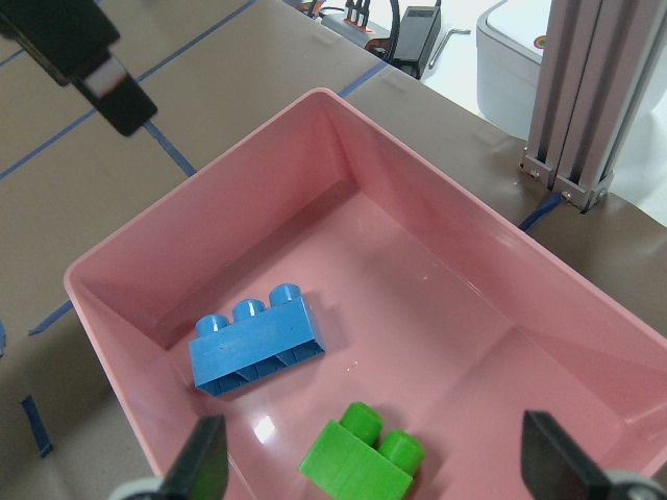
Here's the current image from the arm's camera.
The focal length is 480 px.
Operator: From the camera's view, to sweep the blue brick located at (265, 341) away from the gripper, do you sweep to the right?
Robot: no
Operator: Which border of the frame, right or left, lies furthest from the box located at (456, 327)?
Robot: left
Operator: If a spotlight crossed the photo starting at the right edge, would it light the box located at (456, 327) after or before lighting the centre?
Robot: before
